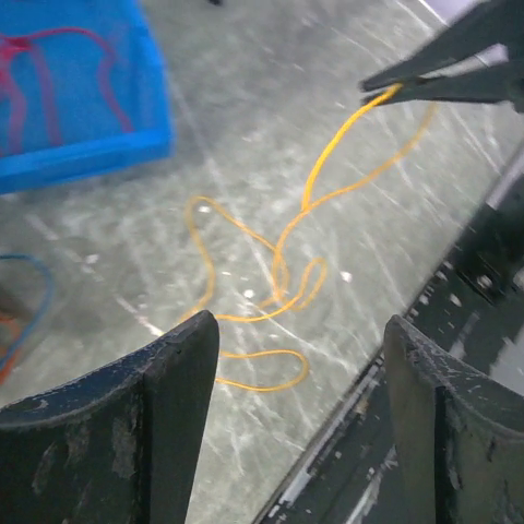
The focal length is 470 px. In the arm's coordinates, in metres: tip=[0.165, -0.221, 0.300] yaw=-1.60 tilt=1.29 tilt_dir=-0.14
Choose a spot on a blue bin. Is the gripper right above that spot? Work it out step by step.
Blue bin: pixel (100, 144)
Going straight down, the gripper lands at: (185, 402)
Gap right in the picture ≈ -0.100 m
Gap up in the picture ≈ 0.195 m
Picture right, in the arm's axes = (cos(yaw), sin(yaw)) = (cos(-1.60), sin(-1.60)) = (-0.029, -1.000)
Picture up, in the arm's axes = (-sin(yaw), cos(yaw)) = (1.000, -0.029)
Move = gap right × picture right + gap up × picture up = -0.100 × (-0.029, -1.000) + 0.195 × (1.000, -0.029) = (0.198, 0.094) m
New position = tip + move = (0.165, -0.221) + (0.198, 0.094) = (0.363, -0.127) m
Length of the move = √(0.198² + 0.094²) = 0.219 m
Lined up (within 0.02 m)? 0.219 ≥ 0.02, so no
